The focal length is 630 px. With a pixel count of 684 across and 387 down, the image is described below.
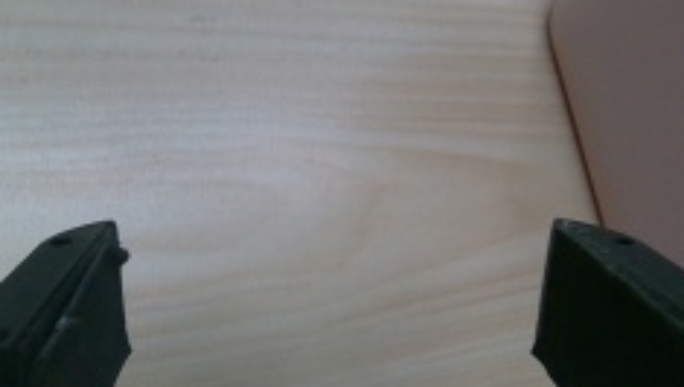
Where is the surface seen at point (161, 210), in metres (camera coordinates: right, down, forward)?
(-0.045, 0.004, 0.152)

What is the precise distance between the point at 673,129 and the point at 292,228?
3.99 inches

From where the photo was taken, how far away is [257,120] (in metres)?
0.166

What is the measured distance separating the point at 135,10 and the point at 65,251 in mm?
93

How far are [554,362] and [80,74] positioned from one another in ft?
0.397

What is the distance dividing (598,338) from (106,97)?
0.391 feet

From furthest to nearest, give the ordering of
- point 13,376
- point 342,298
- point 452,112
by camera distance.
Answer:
point 452,112
point 342,298
point 13,376

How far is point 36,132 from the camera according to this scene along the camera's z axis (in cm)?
14.3

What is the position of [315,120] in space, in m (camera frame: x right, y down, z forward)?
(-0.008, -0.020, 0.173)

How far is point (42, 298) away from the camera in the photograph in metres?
0.071

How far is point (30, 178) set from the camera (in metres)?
0.141

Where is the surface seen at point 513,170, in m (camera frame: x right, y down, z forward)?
(0.051, -0.007, 0.198)

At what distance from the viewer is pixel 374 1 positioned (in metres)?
0.187

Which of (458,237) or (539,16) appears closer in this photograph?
(458,237)

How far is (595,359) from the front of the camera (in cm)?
9.0

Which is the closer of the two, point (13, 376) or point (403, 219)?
point (13, 376)

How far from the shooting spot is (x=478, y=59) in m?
0.199

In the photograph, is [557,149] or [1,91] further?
[557,149]

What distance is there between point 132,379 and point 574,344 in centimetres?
9.9

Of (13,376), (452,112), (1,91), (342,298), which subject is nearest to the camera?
(13,376)

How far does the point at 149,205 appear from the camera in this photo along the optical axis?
15.1 centimetres

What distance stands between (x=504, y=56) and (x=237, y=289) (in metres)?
0.111

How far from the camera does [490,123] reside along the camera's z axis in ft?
0.648
